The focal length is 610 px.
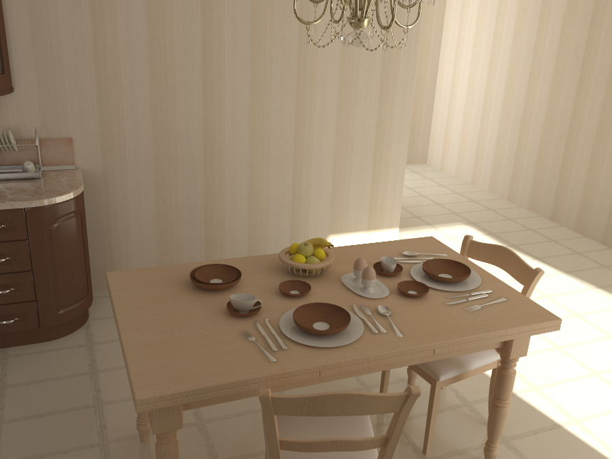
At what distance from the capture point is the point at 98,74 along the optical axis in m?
3.58

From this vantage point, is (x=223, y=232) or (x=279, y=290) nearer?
(x=279, y=290)

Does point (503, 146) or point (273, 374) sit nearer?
point (273, 374)

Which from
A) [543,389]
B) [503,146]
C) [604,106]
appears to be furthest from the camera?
[503,146]

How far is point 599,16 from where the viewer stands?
16.8ft

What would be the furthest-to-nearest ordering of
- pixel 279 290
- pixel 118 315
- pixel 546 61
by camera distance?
pixel 546 61 > pixel 279 290 > pixel 118 315

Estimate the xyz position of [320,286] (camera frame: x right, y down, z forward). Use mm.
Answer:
(57, 229, 2471)

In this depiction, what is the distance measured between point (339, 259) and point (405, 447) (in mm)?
897

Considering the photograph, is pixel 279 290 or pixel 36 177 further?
pixel 36 177

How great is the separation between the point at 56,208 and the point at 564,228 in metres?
4.41

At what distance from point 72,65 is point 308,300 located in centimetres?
215

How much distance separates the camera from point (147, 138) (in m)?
3.81

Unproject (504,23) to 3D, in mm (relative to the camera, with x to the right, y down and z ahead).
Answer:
(2000, -2079, 6180)

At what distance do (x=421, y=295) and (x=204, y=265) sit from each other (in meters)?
0.88

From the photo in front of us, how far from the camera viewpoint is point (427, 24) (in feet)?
23.1

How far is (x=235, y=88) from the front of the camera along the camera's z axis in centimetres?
391

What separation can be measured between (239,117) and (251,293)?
188 cm

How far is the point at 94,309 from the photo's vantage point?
12.4 ft

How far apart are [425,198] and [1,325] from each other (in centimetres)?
426

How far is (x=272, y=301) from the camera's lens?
7.62ft

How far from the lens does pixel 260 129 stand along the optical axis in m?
4.06

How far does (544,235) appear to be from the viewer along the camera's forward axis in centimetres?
542

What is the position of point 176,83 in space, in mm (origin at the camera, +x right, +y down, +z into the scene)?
(-790, -889, 3761)
